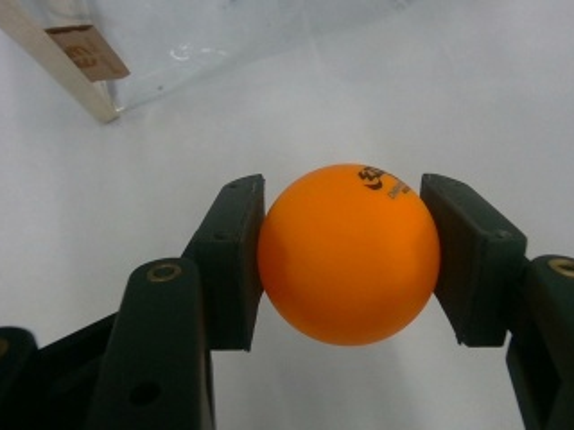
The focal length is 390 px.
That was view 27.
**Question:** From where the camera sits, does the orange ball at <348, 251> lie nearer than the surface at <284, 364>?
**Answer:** Yep.

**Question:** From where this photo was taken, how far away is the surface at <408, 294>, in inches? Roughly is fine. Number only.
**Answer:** 3

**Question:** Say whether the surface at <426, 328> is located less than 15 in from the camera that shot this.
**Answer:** Yep.

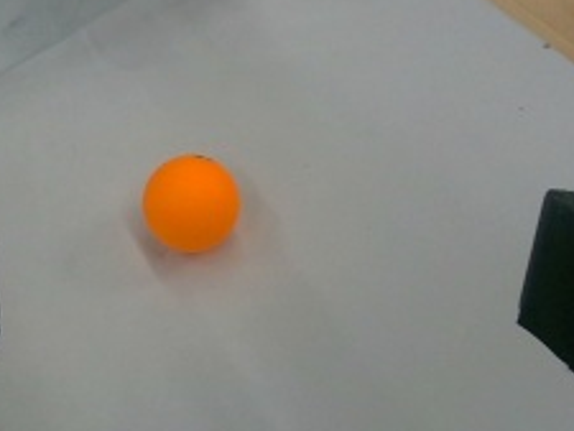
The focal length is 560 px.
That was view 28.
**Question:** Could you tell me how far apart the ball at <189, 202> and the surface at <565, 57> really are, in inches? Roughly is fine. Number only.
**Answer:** 9

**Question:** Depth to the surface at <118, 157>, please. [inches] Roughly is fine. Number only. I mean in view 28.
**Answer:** 10

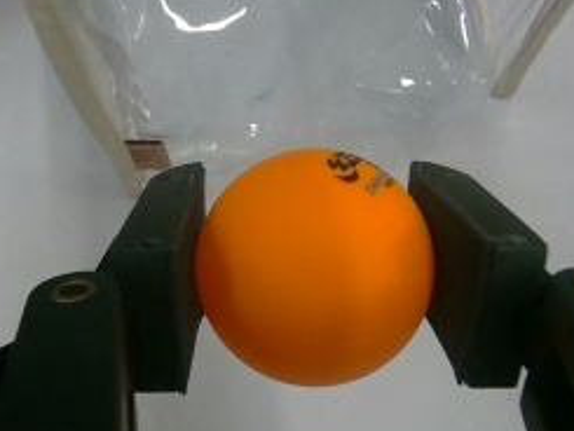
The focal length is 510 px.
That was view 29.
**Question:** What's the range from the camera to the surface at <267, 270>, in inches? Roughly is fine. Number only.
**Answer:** 3

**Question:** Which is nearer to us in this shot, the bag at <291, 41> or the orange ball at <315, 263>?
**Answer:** orange ball

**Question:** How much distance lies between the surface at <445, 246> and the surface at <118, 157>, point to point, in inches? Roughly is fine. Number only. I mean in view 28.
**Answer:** 6

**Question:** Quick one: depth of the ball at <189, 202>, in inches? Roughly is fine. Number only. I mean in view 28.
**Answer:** 8

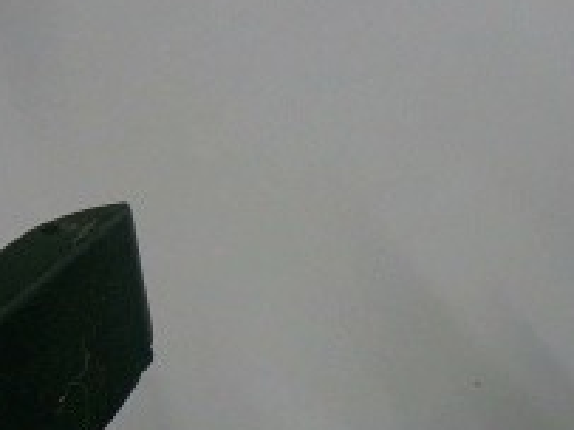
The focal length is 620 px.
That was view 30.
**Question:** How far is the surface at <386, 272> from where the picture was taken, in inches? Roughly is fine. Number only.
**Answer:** 6

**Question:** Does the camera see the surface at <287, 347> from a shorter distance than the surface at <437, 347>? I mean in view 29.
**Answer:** Yep.

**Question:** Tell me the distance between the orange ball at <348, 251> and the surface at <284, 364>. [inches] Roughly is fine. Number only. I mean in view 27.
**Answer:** 4

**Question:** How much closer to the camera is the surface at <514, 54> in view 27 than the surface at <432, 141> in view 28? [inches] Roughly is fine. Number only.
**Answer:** 4

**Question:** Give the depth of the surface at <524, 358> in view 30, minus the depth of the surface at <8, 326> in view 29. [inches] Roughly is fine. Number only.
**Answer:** -5

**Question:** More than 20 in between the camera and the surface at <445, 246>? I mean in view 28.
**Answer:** Nope.

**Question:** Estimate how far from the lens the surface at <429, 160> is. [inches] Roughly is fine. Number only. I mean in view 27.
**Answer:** 7

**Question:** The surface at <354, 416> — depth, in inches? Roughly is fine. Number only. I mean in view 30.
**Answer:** 6

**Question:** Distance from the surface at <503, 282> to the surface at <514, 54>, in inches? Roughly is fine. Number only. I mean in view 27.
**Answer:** 6

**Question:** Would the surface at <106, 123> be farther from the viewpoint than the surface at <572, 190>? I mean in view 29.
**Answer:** Nope.

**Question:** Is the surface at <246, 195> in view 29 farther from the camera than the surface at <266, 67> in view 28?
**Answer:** Nope.

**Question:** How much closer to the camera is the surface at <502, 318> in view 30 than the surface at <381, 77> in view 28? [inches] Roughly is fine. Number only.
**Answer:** 6

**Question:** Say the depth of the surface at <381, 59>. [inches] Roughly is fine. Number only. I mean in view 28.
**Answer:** 12

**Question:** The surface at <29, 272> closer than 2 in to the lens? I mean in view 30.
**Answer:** Nope.

